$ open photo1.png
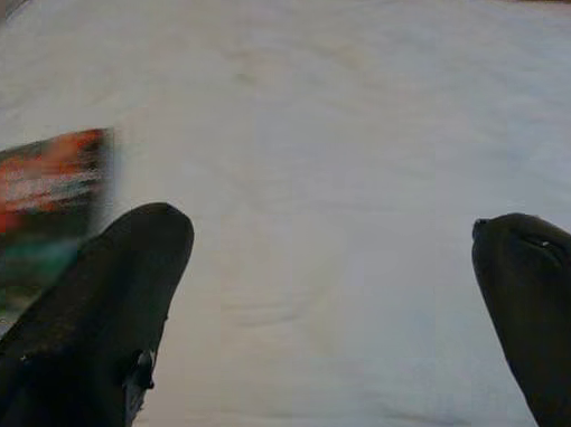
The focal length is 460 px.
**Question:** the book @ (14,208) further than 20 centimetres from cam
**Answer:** Yes

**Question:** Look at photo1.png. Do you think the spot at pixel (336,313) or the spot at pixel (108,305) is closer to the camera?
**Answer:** spot at pixel (108,305)

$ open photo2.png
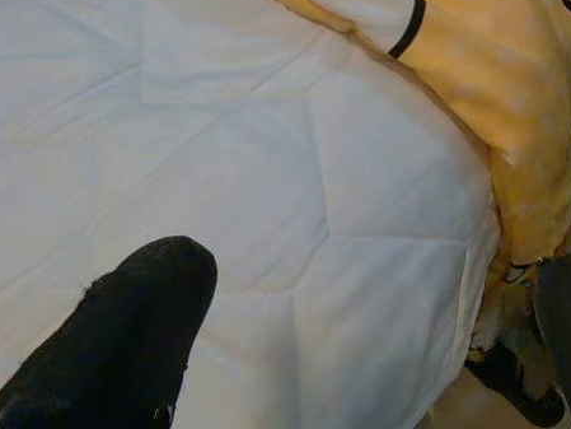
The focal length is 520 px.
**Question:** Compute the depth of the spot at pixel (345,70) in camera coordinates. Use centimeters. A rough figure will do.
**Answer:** 30

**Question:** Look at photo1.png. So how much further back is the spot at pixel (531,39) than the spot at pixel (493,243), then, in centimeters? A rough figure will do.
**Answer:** 47

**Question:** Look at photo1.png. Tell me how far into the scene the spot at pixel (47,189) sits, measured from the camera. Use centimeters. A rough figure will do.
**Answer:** 40

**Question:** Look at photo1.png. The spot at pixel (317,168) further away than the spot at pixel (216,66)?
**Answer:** No

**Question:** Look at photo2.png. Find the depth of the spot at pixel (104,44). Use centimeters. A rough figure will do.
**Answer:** 32

